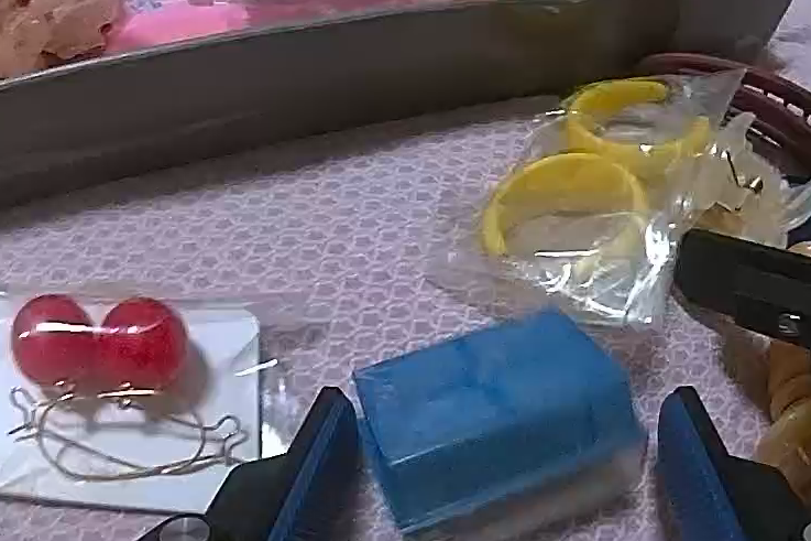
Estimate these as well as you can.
Prompt: Is the small blue box at (496, 422) broader than 0.1 metres? Reply YES or NO.
Response: NO.

Prompt: For the small blue box at (496, 422) to reach the grey tray at (287, 114), which depth direction relative to the camera is needed: farther or closer?
Response: farther

Prompt: If someone slid the small blue box at (496, 422) over to the grey tray at (287, 114), would it travel up or down in the frame?
Response: up

Prompt: In comparison with the grey tray at (287, 114), is the small blue box at (496, 422) positioned left or right in the photo?
Response: right

